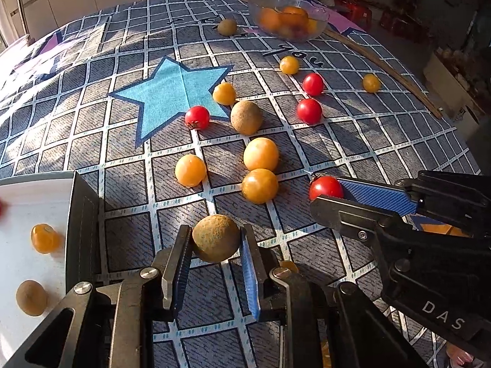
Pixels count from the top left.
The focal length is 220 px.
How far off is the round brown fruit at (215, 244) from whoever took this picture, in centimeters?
roughly 10.3 centimeters

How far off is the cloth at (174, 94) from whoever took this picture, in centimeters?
roughly 20.1 centimeters

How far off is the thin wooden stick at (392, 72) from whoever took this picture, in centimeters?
roughly 24.1 centimeters

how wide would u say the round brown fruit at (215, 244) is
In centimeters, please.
roughly 2.4 centimeters

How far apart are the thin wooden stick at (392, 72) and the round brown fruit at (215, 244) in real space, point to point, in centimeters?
roughly 37.1 centimeters

